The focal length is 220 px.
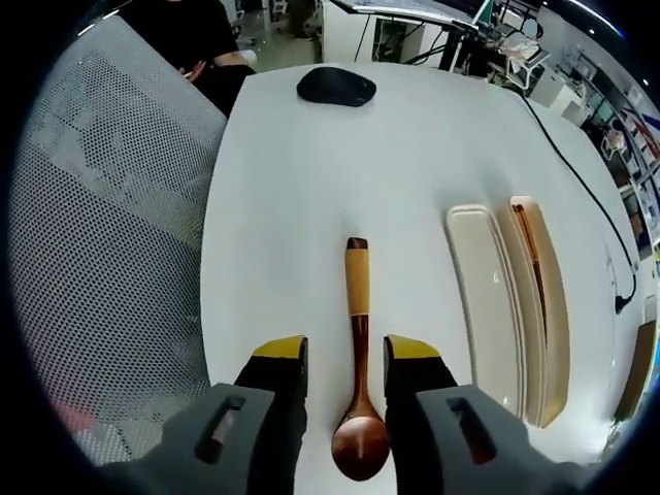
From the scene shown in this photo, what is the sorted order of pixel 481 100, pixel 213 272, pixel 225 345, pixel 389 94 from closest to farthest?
pixel 225 345 → pixel 213 272 → pixel 389 94 → pixel 481 100

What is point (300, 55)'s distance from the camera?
73.91 inches

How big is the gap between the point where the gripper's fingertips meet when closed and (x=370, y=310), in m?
0.020

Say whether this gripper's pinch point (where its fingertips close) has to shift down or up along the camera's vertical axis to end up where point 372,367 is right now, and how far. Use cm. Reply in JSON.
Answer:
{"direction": "down", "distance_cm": 3.0}

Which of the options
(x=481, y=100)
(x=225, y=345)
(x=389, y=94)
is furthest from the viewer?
(x=481, y=100)

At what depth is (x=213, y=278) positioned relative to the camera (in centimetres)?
15.0

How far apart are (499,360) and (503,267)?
0.267 ft

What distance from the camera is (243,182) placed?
184 millimetres

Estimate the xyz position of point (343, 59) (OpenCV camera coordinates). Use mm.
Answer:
(18, -1570, 1406)

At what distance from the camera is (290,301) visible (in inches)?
5.75

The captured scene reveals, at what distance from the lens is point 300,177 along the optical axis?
7.29 inches

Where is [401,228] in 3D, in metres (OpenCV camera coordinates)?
(0.047, -0.010, 0.169)

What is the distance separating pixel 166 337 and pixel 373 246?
0.191 m

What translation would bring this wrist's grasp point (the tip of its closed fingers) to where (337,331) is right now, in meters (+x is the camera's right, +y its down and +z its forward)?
(-0.014, 0.006, 0.011)

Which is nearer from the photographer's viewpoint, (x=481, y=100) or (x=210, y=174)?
(x=210, y=174)

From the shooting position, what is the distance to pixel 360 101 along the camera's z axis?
219mm

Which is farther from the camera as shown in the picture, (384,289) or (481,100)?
(481,100)

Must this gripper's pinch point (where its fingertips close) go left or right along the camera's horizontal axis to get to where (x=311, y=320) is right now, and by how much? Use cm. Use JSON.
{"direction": "left", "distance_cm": 3.2}

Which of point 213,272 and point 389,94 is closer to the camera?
point 213,272

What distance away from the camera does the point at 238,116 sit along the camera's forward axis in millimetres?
226

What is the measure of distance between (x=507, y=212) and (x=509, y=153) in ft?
0.425

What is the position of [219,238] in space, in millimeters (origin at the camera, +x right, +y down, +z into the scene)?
(-102, -2, 162)

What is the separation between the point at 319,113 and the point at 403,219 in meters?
0.158

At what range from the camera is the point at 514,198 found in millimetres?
159

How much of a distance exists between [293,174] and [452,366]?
20.6 centimetres

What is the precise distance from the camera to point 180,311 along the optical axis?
151 mm

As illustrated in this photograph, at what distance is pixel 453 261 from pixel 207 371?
0.212 m
